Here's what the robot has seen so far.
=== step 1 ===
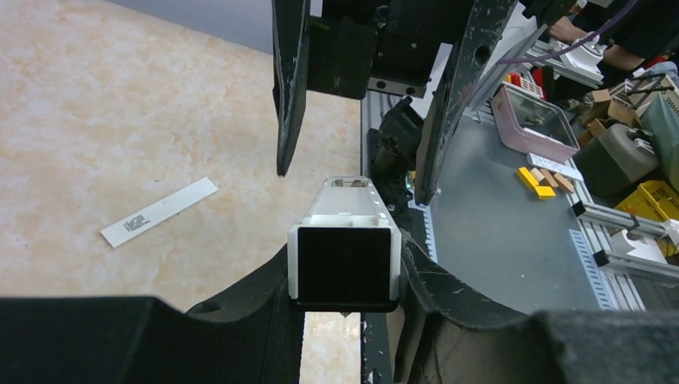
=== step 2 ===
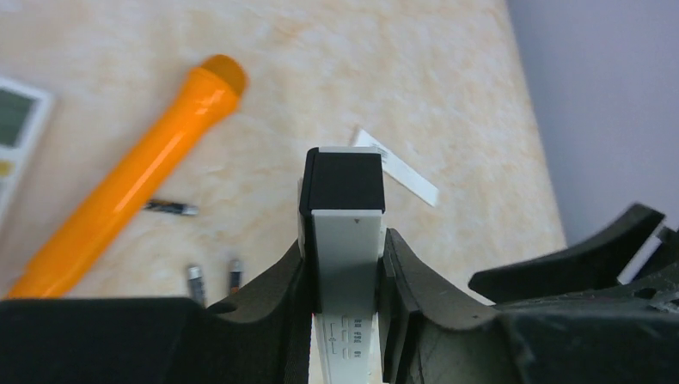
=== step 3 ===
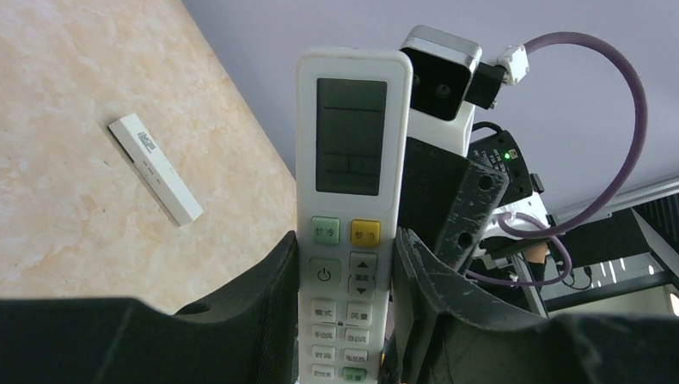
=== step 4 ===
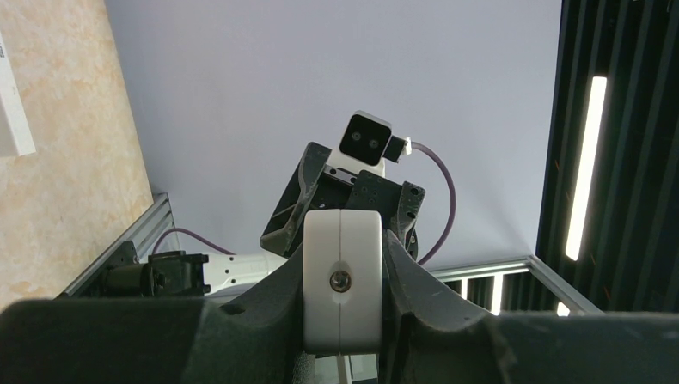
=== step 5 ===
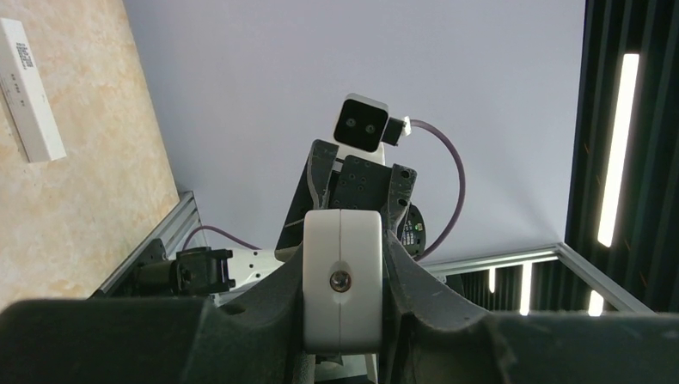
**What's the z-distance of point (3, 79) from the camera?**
40.2 cm

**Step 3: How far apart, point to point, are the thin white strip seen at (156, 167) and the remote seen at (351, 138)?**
42.1 cm

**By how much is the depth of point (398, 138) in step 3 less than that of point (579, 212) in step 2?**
62.5 cm

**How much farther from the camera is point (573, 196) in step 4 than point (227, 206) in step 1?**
192.2 cm

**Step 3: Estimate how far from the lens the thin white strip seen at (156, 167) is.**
47.1 cm

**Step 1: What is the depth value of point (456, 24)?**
20.0 cm

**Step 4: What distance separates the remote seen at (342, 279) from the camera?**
9.4 cm

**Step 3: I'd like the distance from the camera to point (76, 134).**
41.8 cm

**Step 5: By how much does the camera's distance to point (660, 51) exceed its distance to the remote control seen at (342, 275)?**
180.6 cm

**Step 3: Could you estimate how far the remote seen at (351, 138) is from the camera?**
11.9 cm

